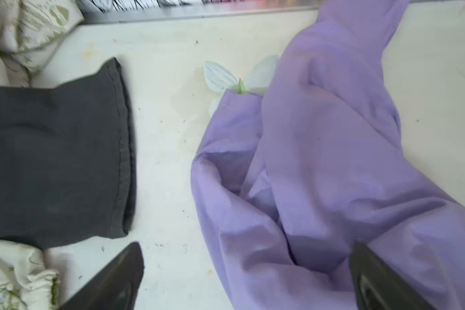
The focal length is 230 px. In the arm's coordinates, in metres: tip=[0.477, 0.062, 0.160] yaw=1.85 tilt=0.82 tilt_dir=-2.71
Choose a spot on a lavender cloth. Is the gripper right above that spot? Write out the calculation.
Lavender cloth: pixel (306, 183)
Spot straight below the gripper: (262, 231)
Offset right in the picture ≈ 0.040 m
Offset up in the picture ≈ 0.037 m
Picture right, in the arm's axes = (cos(yaw), sin(yaw)) = (cos(1.85), sin(1.85)) = (-0.276, 0.961)
Picture up, in the arm's axes = (-sin(yaw), cos(yaw)) = (-0.961, -0.276)
Move = offset right × picture right + offset up × picture up = 0.040 × (-0.276, 0.961) + 0.037 × (-0.961, -0.276) = (-0.047, 0.028) m
New position = tip + move = (0.477, 0.062) + (-0.047, 0.028) = (0.430, 0.090) m
Length of the move = √((-0.047)² + 0.028²) = 0.055 m
Lined up (within 0.02 m)? 0.055 ≥ 0.02, so no
